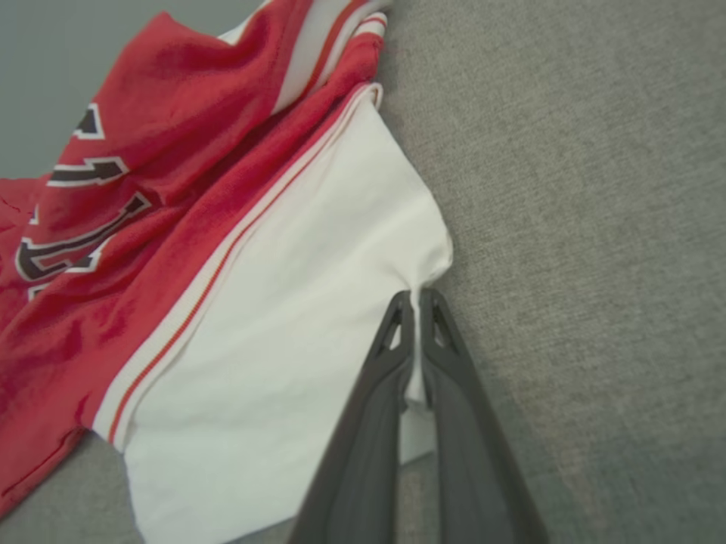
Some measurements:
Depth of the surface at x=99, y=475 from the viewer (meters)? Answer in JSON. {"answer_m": 0.15}
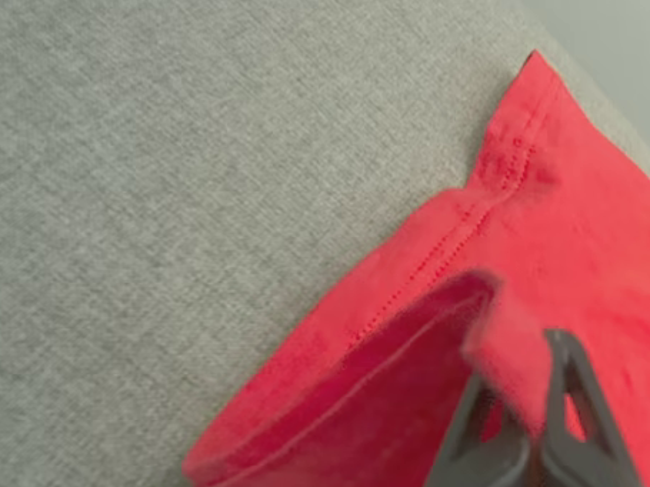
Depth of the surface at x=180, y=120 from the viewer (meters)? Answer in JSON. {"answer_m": 0.19}
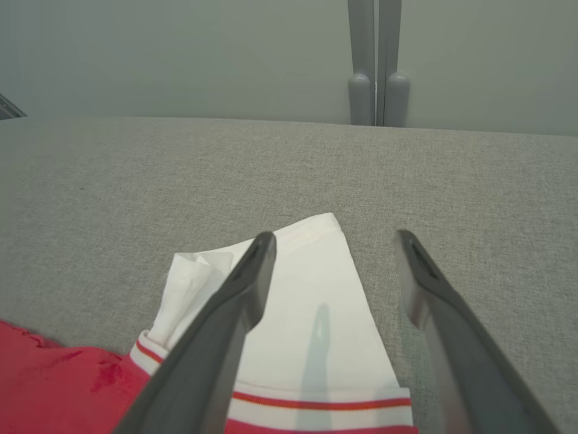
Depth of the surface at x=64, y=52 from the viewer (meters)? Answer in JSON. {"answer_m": 0.65}
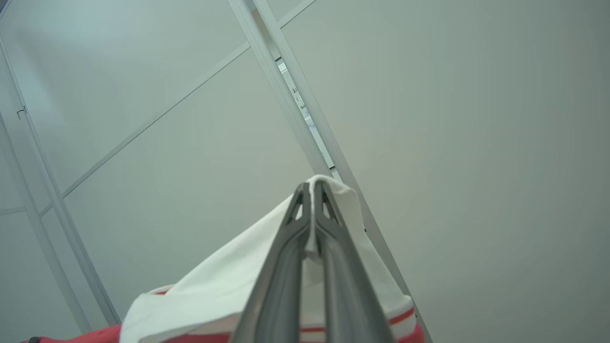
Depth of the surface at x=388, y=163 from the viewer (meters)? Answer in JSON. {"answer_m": 0.55}
